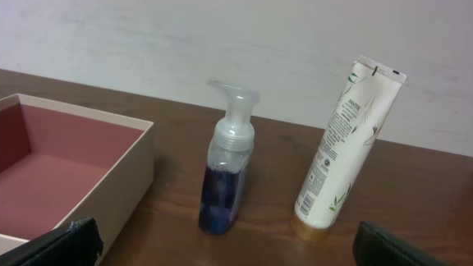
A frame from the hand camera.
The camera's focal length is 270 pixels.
- Project the fingertip-to-bottle at <231, 146> vector onto the approach axis: how long is it? Reply in plain English.
- 16.1 cm.
